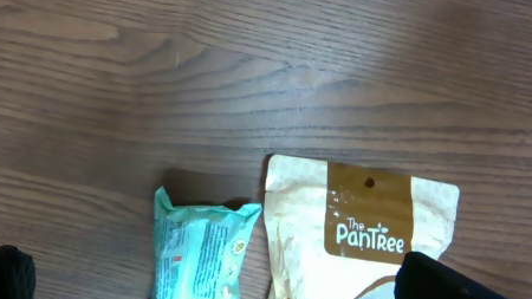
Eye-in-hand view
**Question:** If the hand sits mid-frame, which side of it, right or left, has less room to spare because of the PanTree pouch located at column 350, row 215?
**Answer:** right

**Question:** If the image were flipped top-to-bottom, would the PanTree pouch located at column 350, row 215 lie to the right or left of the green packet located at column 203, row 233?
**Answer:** right

